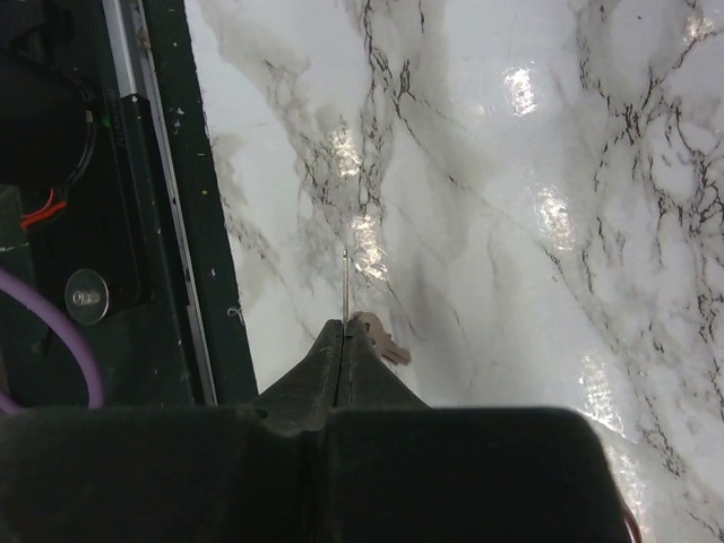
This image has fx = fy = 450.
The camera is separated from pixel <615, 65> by 6.7 inches.
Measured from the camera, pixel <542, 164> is 7.0 inches away.
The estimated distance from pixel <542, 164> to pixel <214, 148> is 6.0 inches.
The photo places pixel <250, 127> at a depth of 8.5 inches.
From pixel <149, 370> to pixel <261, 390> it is 2.7 inches.
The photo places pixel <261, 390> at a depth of 8.5 inches.
